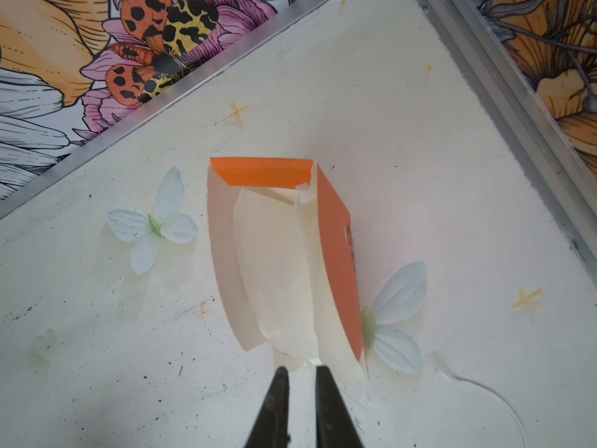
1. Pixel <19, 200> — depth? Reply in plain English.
35.3 cm from the camera.
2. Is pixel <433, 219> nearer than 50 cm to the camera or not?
yes
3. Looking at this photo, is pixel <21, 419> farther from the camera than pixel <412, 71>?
yes
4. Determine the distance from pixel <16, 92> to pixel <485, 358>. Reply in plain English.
~49.1 cm
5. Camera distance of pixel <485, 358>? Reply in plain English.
I'd estimate 19.1 cm.
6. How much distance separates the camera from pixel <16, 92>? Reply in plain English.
The depth is 26.3 cm.
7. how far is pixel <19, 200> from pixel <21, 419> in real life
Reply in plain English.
roughly 26.1 cm
